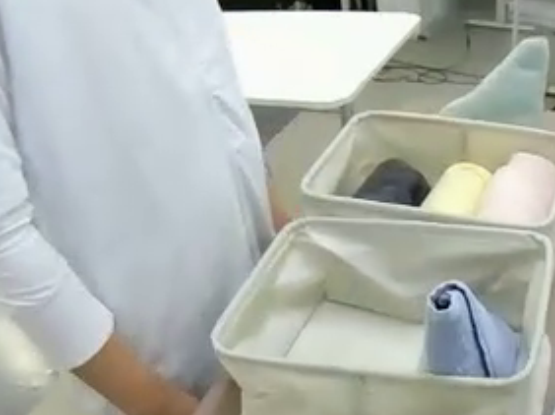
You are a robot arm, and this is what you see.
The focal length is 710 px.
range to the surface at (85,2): 64 centimetres
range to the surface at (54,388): 203 centimetres
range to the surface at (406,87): 375 centimetres
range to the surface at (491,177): 85 centimetres
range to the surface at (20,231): 63 centimetres
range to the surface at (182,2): 75 centimetres
